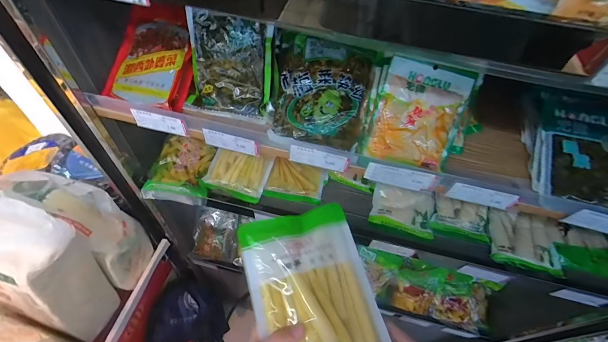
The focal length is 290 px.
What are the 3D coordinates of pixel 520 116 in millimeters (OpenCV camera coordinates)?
(362, -91, 486)

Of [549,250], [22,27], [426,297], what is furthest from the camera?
[426,297]

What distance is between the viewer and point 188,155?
0.677 metres

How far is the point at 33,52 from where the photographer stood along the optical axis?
402mm

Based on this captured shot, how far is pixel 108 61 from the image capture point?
0.509 m

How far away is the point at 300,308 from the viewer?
0.331 m

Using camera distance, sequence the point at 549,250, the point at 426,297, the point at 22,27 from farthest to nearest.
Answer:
the point at 426,297 > the point at 549,250 > the point at 22,27

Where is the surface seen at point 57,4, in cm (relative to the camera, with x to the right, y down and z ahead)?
(-34.8, -23.5, 39.7)

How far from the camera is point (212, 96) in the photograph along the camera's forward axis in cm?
50.8

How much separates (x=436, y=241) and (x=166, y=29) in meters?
0.689

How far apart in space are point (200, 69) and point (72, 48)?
0.188 meters

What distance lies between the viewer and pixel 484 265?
61.6cm

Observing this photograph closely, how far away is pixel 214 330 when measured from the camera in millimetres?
1034

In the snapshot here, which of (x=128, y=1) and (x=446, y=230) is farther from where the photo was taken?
(x=446, y=230)

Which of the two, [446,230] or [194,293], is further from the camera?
[194,293]

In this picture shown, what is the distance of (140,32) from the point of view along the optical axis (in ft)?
1.725

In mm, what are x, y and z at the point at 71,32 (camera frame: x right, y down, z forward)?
(-354, -212, 430)

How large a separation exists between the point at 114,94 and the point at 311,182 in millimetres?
438

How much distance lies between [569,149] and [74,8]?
30.63 inches

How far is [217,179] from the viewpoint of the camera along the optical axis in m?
0.673

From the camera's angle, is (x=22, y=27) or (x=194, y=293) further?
(x=194, y=293)

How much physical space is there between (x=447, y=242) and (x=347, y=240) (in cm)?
37.2

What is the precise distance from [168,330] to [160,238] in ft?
1.102
